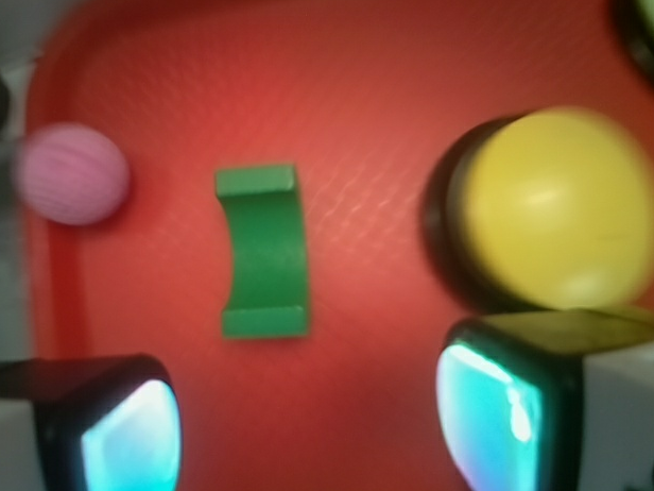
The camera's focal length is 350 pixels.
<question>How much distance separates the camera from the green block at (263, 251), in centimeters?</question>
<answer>around 15.6 centimeters</answer>
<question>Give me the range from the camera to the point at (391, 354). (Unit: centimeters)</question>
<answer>around 16.1 centimeters</answer>
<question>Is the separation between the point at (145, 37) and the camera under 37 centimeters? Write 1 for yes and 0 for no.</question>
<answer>1</answer>
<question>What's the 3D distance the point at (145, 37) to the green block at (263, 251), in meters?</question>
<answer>around 0.133 meters</answer>
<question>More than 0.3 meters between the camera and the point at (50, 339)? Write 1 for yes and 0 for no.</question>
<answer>0</answer>
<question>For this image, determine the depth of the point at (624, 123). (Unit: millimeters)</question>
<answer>around 168 millimeters</answer>
